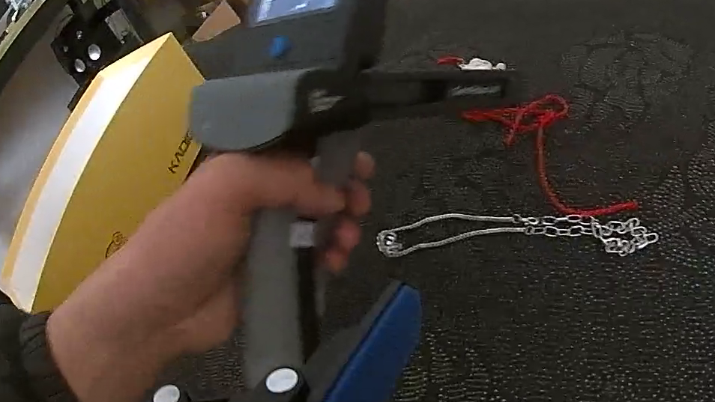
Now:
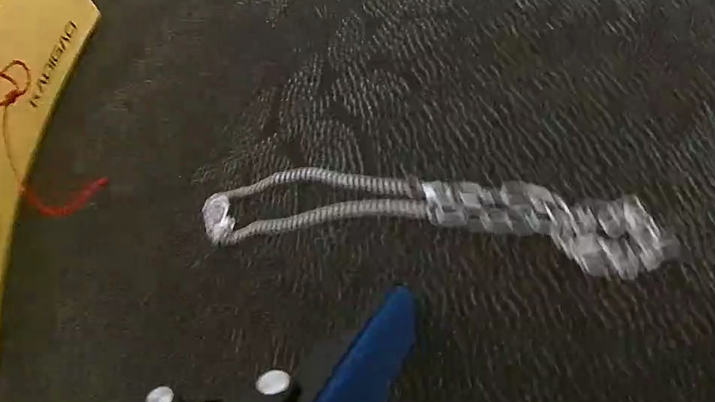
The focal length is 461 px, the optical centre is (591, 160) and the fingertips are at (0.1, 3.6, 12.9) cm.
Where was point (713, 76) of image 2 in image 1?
[680, 149]
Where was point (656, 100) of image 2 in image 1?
[648, 167]
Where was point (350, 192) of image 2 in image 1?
[480, 223]
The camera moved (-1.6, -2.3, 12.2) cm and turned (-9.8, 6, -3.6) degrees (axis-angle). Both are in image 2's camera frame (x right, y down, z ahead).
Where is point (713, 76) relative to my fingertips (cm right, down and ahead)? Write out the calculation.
In image 1: (680, 149)
Lens distortion: small
Without the rotation = (680, 149) rotated by (9.8, -6, 3.6) degrees = (635, 74)
Disparity in x = 635 - 713 = -78 px
Pixels from centre = 635 - 591 = 44 px
Depth = (focal length * move right - pixels from centre * move ahead) / disparity = (461 * (-1.6) - 44 * 12.2) / (-78) = (-737.6 - 536.8) / (-78) = -1274.4 / (-78) = 16.3 cm
Right of the camera ~ 4.5 cm
Down from the camera ~ -3.1 cm
From the fingertips = (right, down, depth) - fingertips = (4.5, -3.1, 16.3) - (0.1, 3.6, 12.9) = (4.4, -6.7, 3.4) cm
Would the fingertips close on that exact spot? no
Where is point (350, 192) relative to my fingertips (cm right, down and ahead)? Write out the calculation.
In image 1: (480, 223)
Lens distortion: too large to triangulate
Estimated depth ~ 13.4 cm
Right of the camera ~ -7.8 cm
Down from the camera ~ 1.0 cm
From the fingertips = (right, down, depth) - fingertips = (-7.8, 1.0, 13.4) - (0.1, 3.6, 12.9) = (-7.9, -2.6, 0.5) cm
Would the fingertips close on that exact spot? no
